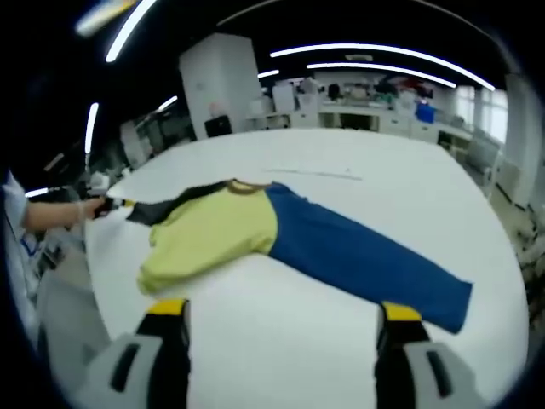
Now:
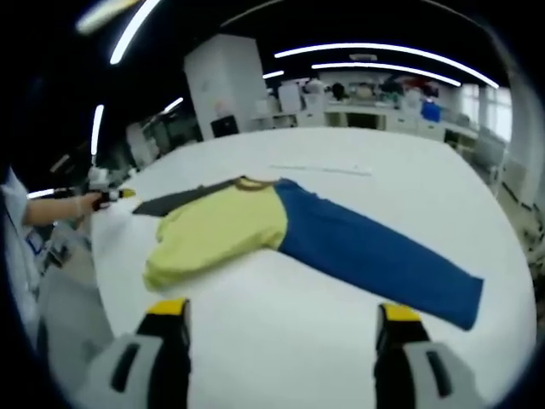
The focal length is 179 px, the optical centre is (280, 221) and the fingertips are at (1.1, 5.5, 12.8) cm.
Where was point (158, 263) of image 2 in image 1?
[152, 268]
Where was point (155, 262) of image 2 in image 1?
[149, 267]
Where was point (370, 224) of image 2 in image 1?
[360, 229]
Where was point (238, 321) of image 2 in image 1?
[231, 325]
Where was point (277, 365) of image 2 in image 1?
[271, 366]
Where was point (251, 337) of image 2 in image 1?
[245, 340]
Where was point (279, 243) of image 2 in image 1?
[269, 248]
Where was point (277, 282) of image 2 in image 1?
[267, 287]
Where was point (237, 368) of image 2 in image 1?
[233, 369]
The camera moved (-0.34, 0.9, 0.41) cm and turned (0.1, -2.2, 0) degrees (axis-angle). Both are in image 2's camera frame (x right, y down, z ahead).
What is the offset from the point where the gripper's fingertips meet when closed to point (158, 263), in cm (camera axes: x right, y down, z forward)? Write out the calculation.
Same point in image 1: (152, 268)
Lens distortion: too large to triangulate
Depth: about 21.6 cm
Right of the camera: about -18.1 cm
Down from the camera: about 6.2 cm
Offset = (right, down, depth) - fingertips = (-18.1, 6.2, 21.6) - (1.1, 5.5, 12.8) = (-19.2, 0.7, 8.8) cm
Between the fingers? no
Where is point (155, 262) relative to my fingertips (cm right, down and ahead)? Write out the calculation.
Same point in image 1: (149, 267)
Lens distortion: too large to triangulate
Depth: about 21.6 cm
Right of the camera: about -18.7 cm
Down from the camera: about 6.2 cm
Offset = (right, down, depth) - fingertips = (-18.7, 6.2, 21.6) - (1.1, 5.5, 12.8) = (-19.8, 0.7, 8.8) cm
Between the fingers? no
